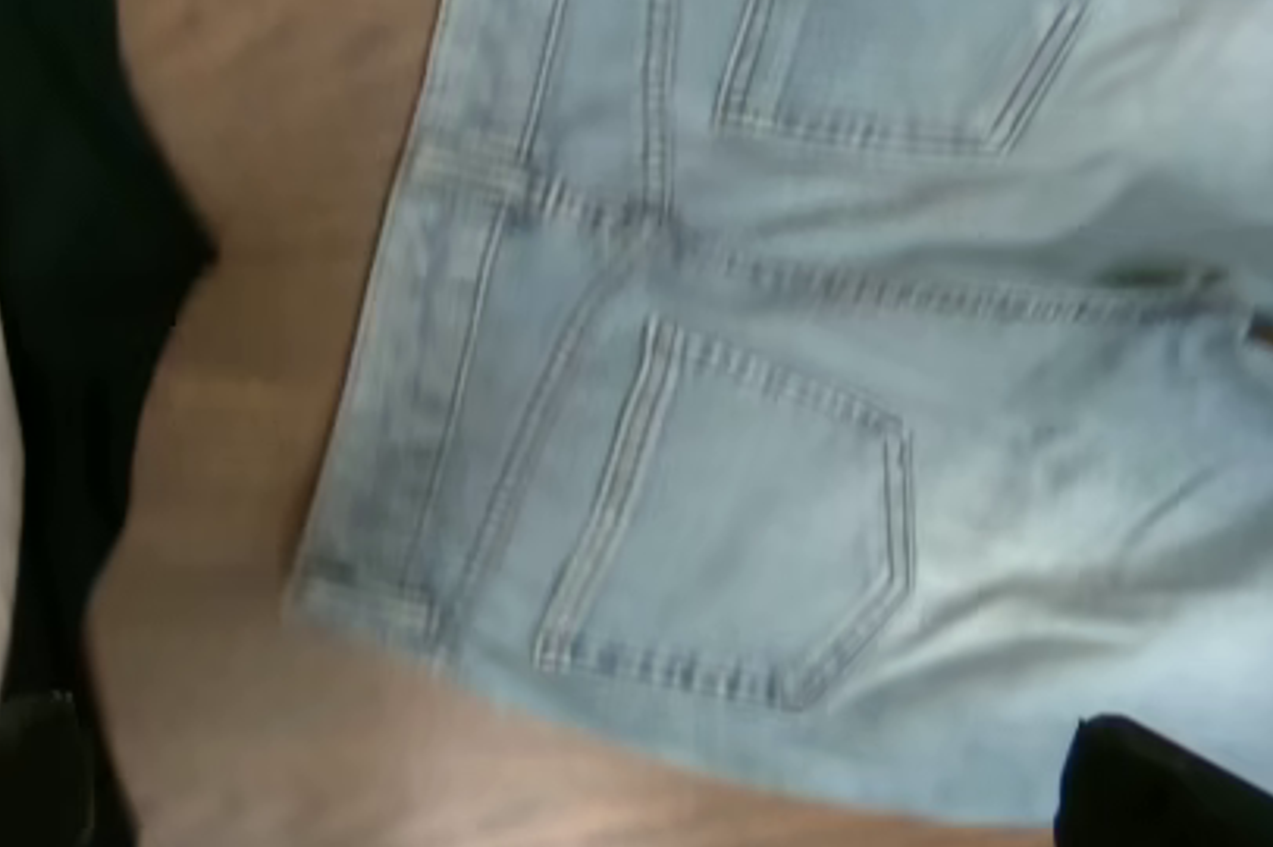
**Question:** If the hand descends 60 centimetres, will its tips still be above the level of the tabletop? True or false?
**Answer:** false

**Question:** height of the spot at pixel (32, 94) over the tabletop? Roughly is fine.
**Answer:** It's 2 centimetres up.

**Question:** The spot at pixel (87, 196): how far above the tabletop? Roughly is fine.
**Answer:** Its height is 2 centimetres.

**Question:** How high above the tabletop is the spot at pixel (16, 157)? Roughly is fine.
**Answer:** It's 2 centimetres up.

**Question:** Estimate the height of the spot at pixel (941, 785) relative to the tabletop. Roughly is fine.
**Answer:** It's 0 centimetres up.

